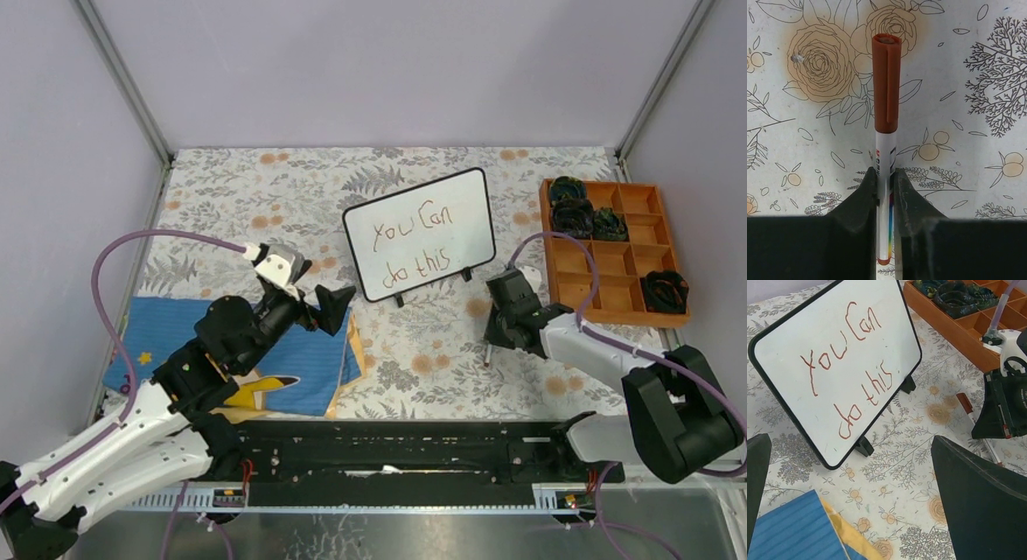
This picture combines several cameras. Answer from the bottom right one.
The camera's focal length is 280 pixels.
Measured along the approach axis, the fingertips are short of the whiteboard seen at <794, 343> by one hundred ninety-one millimetres.
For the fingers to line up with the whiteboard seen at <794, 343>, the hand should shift seventy-two millimetres to the left.
